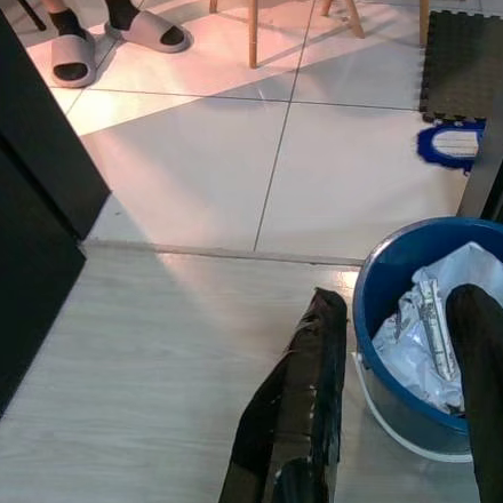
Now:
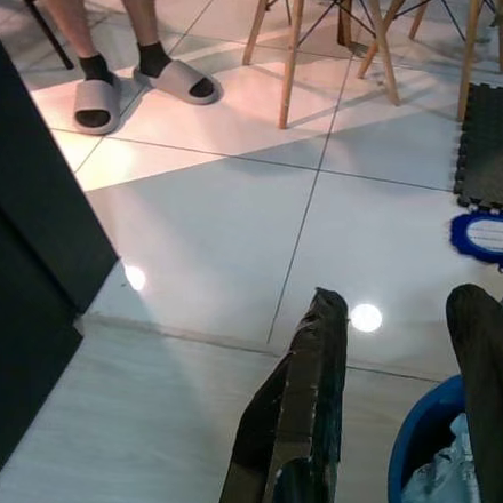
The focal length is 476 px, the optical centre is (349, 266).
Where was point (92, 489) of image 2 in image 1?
[108, 377]
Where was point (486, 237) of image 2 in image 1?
[450, 145]
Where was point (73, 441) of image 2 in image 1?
[87, 342]
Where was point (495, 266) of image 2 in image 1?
[460, 171]
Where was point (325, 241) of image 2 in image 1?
[300, 162]
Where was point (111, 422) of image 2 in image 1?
[119, 325]
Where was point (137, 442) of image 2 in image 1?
[144, 339]
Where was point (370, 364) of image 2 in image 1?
[348, 260]
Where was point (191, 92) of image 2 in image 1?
[162, 40]
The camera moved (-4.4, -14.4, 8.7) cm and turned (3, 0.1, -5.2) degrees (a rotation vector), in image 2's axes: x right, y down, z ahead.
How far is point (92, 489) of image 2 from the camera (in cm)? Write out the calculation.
In image 1: (108, 377)
Lens distortion: small
Without the rotation = (108, 377) rotated by (-3, -0.1, 5.2) degrees = (94, 381)
Disparity in y = 381 − 489 = -108 px
Pixels from centre = 381 − 266 = 115 px
Depth = (focal length × move down − pixels from centre × move ahead) ÷ disparity = (476 × (-14.4) − 115 × 8.7) ÷ (-108) = (-6854.4 − 1000.5) ÷ (-108) = -7854.9 ÷ (-108) = 72.7 cm
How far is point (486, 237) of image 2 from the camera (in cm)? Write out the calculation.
In image 1: (450, 145)
Lens distortion: small
Without the rotation = (450, 145) rotated by (-3, -0.1, 5.2) degrees = (457, 181)
Disparity in y = 181 − 237 = -56 px
Pixels from centre = 181 − 266 = -85 px
Depth = (focal length × move down − pixels from centre × move ahead) ÷ disparity = (476 × (-14.4) − (-85) × 8.7) ÷ (-56) = (-6854.4 − (-739.5)) ÷ (-56) = -6114.9 ÷ (-56) = 109.2 cm
